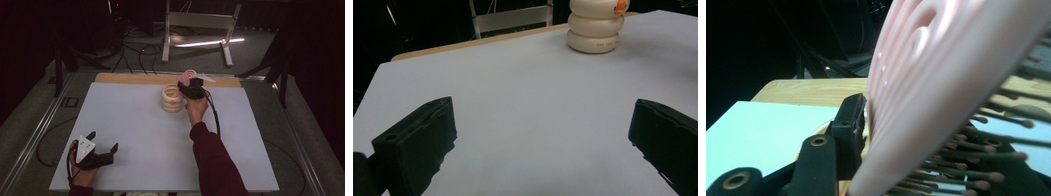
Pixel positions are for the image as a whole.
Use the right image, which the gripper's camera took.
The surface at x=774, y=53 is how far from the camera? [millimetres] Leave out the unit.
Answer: 1198
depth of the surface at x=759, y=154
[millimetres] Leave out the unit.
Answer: 297
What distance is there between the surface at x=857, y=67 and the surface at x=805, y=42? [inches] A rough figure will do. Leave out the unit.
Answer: 15
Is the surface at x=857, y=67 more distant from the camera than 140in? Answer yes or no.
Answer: no
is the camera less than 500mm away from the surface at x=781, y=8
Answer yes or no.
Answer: no
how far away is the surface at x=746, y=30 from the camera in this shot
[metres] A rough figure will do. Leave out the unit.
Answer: 1.04
